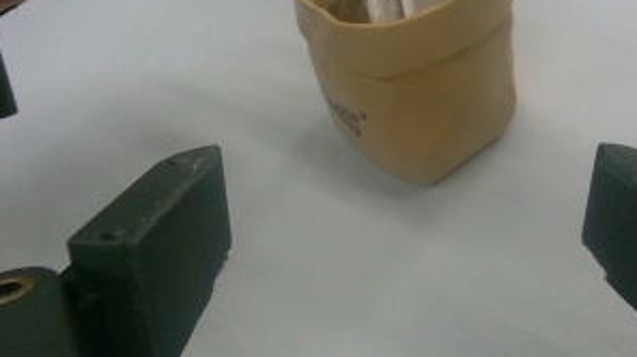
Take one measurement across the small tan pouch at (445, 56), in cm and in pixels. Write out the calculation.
Actual span ≈ 6.8 cm
Opposite edges: (328, 100), (511, 33)
Apparent span = √((511 - 328)² + (100 - 33)²) = 195 px
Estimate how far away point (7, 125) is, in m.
0.292
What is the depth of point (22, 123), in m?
0.289
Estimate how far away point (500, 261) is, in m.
0.161
